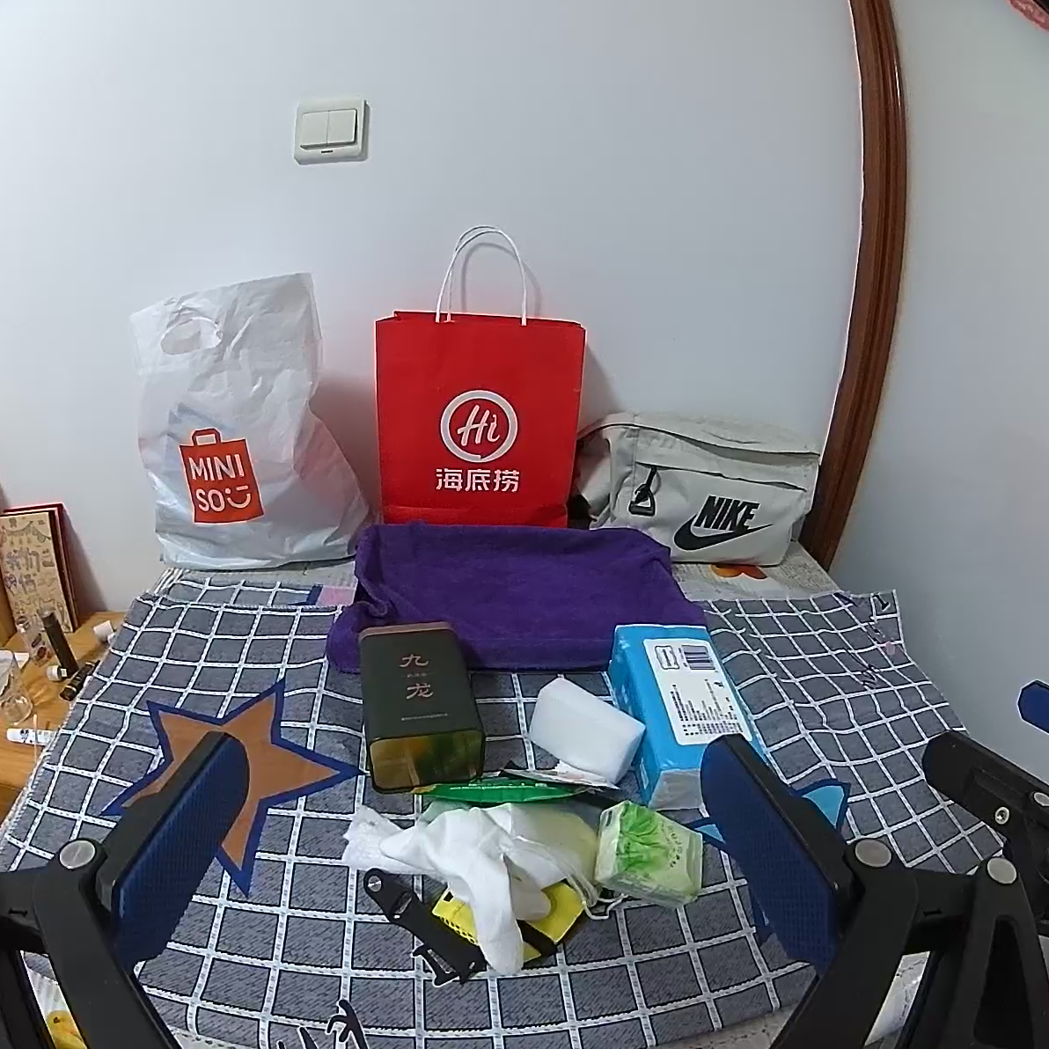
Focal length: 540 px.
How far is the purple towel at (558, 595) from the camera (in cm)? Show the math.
Real size ≈ 34.2 cm
Edges: (358, 597), (682, 594)
Apparent size = √((682 − 358)² + (597 − 594)²) = 324 px
Distance = focal length × real size ÷ apparent size = 540 × 34.2 ÷ 324 = 57.0 cm
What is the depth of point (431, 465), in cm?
61.3
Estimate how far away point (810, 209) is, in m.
0.545
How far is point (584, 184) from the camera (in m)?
0.538
